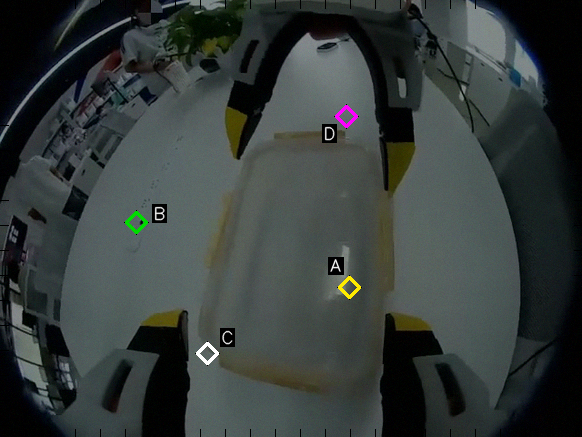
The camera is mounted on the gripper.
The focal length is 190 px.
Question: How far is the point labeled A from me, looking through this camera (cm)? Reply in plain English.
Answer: The camera sees the point labeled A at a depth of 15.6 cm.

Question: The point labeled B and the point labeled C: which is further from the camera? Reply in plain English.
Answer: For the point labeled B versus the point labeled C, the deeper object is the point labeled B.

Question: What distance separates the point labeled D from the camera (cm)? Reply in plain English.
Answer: Looking through the camera, the point labeled D is about 26.8 cm away.

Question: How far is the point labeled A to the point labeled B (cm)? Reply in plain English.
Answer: A string stretched from the point labeled A to the point labeled B would measure 37.6 cm.

